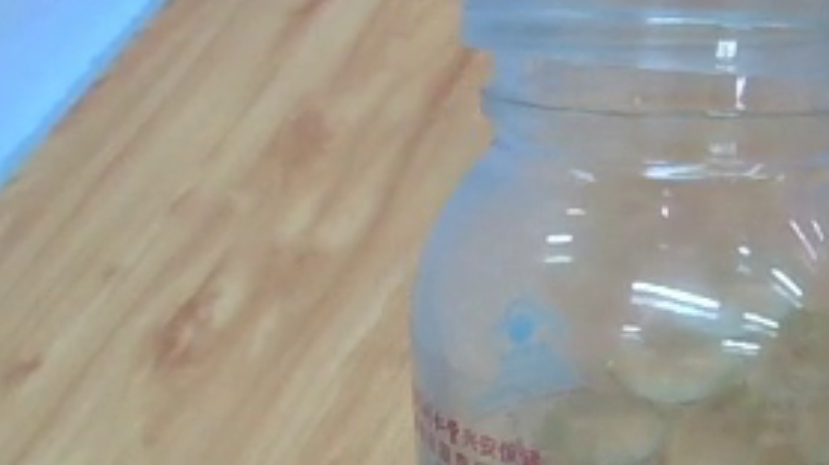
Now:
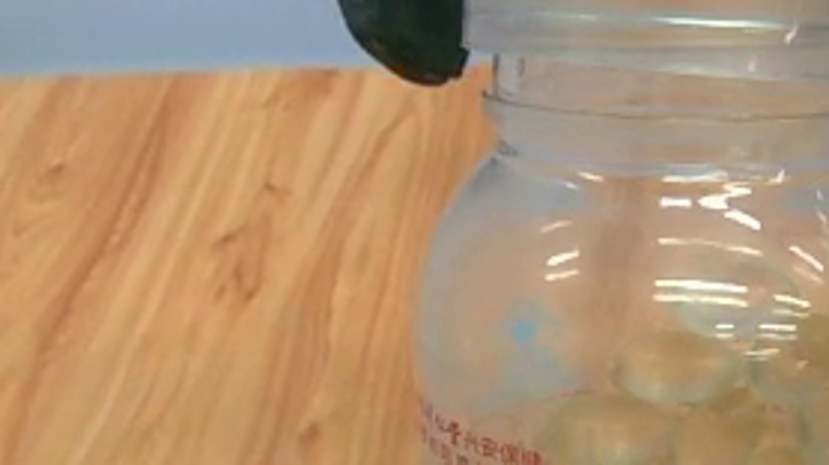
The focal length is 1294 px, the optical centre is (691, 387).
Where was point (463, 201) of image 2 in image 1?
moved
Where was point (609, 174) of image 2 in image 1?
moved
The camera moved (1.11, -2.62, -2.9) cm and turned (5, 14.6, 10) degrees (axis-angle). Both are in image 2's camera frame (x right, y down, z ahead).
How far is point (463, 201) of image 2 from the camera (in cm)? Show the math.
In image 1: it moved, so can't triangulate
Estimated depth ≈ 11.2 cm
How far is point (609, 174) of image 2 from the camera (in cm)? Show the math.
In image 1: it moved, so can't triangulate
Estimated depth ≈ 10.2 cm
